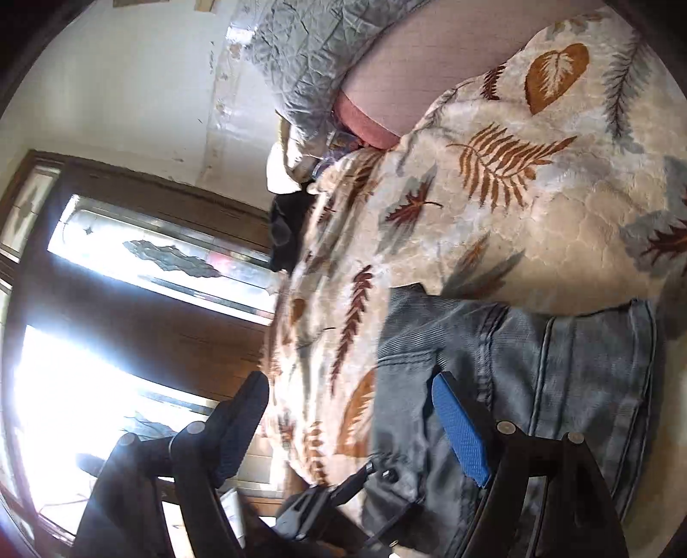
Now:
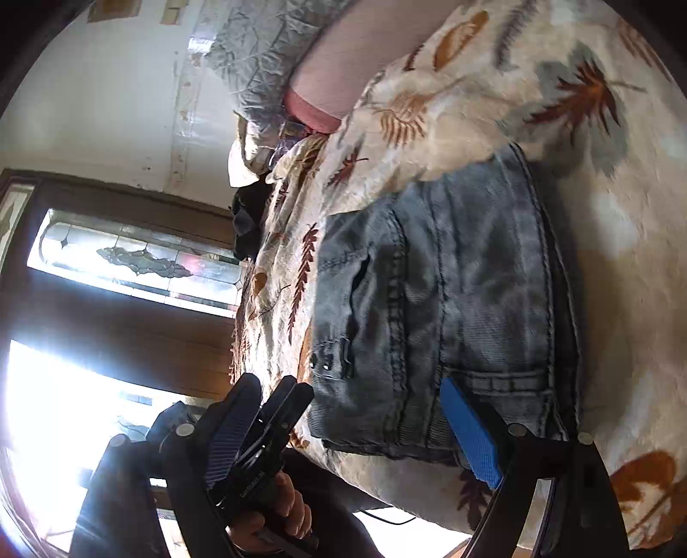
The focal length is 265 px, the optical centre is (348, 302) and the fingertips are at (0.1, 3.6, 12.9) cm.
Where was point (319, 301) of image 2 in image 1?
[381, 405]
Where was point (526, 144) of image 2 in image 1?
[647, 277]
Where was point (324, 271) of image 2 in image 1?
[387, 370]
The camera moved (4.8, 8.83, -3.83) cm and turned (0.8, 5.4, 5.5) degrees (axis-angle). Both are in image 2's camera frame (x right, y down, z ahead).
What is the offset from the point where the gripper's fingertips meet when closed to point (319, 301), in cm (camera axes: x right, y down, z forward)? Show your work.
Match in image 1: (381, 405)
Lens distortion: small
Without the rotation = (381, 405) rotated by (-0.8, -5.4, -5.5) degrees = (366, 406)
Parallax in y = 406 - 301 = 105 px
Pixels from centre = 406 - 302 = 104 px
Depth = (focal length * move down - pixels from centre * move ahead) / parallax = (265 * 8.83 - 104 * (-3.83)) / 105 = (2339.95 - (-398.32)) / 105 = 2738.27 / 105 = 26.1 cm
Right of the camera = (x - centre x) * depth / focal length = (319 - 348) * 26.1 / 265 = -2.9 cm
Down from the camera = (y - centre y) * depth / focal length = (301 - 302) * 26.1 / 265 = -0.1 cm
Offset = (right, down, depth) - fingertips = (-2.9, -0.1, 26.1) - (0.1, 3.6, 12.9) = (-3.0, -3.7, 13.2) cm
Between the fingers? no
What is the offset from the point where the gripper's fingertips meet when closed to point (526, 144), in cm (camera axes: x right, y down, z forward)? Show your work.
Match in image 1: (647, 277)
Lens distortion: too large to triangulate
Depth by eye: about 14.1 cm
Right of the camera: about 13.7 cm
Down from the camera: about -12.2 cm
Offset = (right, down, depth) - fingertips = (13.7, -12.2, 14.1) - (0.1, 3.6, 12.9) = (13.6, -15.8, 1.2) cm
Between the fingers? no
